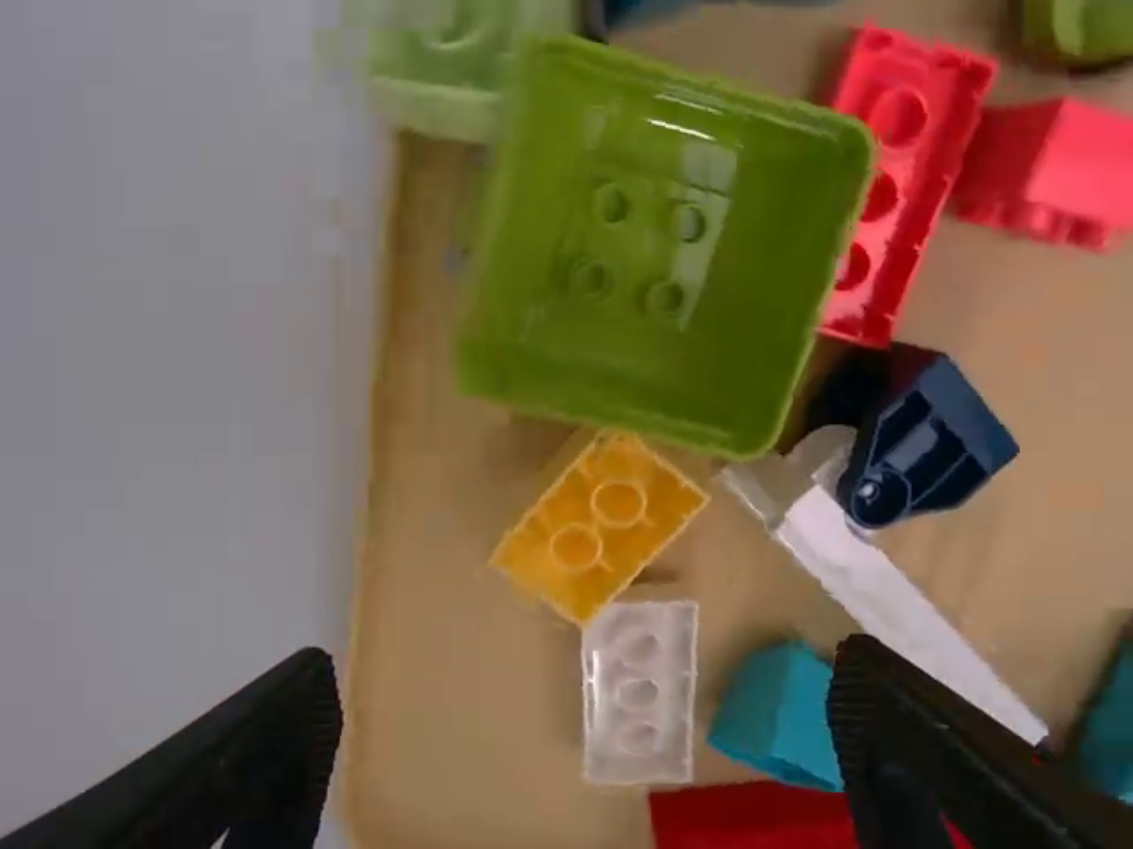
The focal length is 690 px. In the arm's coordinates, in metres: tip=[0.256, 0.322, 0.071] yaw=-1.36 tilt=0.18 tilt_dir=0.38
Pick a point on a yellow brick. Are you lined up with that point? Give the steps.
Yellow brick: pixel (604, 524)
Spot straight below the gripper: (593, 488)
Error right in the image ≈ 0.003 m
Error up in the image ≈ -0.009 m
Image right, in the arm's axes = (cos(yaw), sin(yaw)) = (cos(-1.36), sin(-1.36)) = (0.209, -0.978)
Image up, in the arm's axes = (-sin(yaw), cos(yaw)) = (0.978, 0.209)
Move = error right * image right + error up * image up = 0.003 * (0.209, -0.978) + (-0.009) * (0.978, 0.209) = (-0.008, -0.005) m
New position = tip + move = (0.256, 0.322) + (-0.008, -0.005) = (0.248, 0.317) m
Length of the move = sqrt((-0.008)^2 + (-0.005)^2) = 0.009 m
Lined up (within 0.02 m)? 0.009 < 0.02, so yes
